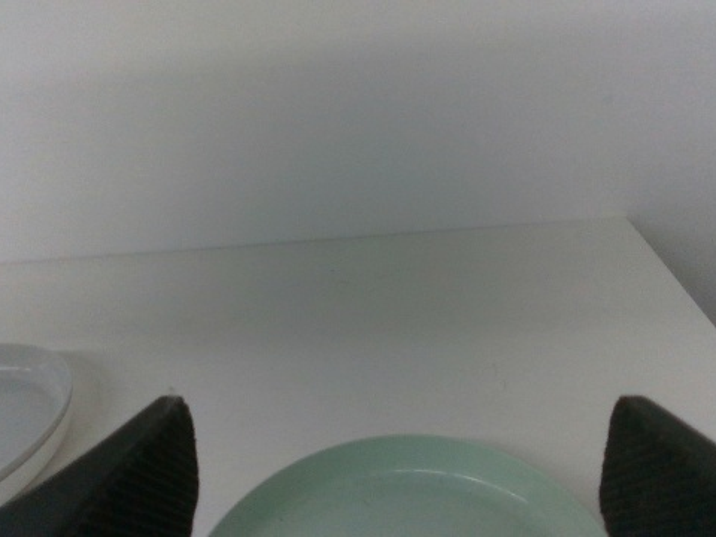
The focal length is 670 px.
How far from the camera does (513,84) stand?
1.942ft

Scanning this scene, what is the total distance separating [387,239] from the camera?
650 millimetres

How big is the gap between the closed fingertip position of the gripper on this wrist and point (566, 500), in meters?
0.232

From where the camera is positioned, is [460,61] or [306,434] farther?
[460,61]

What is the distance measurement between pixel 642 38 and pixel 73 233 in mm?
548

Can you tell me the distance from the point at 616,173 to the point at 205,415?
1.412 feet

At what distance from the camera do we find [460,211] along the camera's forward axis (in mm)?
645

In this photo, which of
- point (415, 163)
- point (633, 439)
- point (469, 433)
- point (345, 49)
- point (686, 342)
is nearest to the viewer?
point (633, 439)

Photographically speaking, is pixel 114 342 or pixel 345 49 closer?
pixel 114 342

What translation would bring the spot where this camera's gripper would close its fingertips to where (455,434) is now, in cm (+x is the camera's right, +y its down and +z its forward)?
(5.0, 6.4, 27.1)

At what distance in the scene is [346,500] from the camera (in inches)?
13.59

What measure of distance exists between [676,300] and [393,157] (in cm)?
26.7

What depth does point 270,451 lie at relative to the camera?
0.389m

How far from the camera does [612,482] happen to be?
115 millimetres

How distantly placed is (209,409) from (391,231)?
0.943 ft

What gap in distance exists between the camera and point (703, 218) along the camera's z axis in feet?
2.112

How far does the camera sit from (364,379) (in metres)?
0.447

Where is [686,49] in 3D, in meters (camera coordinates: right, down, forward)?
(0.278, -0.185, 0.576)

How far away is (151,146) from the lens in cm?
62.1

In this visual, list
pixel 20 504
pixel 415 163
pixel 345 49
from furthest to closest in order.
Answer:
1. pixel 415 163
2. pixel 345 49
3. pixel 20 504

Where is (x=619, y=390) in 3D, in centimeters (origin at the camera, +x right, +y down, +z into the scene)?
(16.1, 7.5, 41.6)

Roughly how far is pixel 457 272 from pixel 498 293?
0.165 feet

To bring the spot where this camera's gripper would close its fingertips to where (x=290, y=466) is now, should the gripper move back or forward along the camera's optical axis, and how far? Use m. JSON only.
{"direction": "forward", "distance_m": 0.232}

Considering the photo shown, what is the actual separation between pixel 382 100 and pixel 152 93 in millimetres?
204

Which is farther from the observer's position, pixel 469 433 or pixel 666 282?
pixel 666 282

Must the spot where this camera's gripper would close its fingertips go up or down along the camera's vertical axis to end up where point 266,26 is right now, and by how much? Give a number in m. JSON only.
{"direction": "up", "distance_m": 0.238}

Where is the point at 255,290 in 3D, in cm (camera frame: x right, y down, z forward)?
(-8.8, 1.9, 57.9)
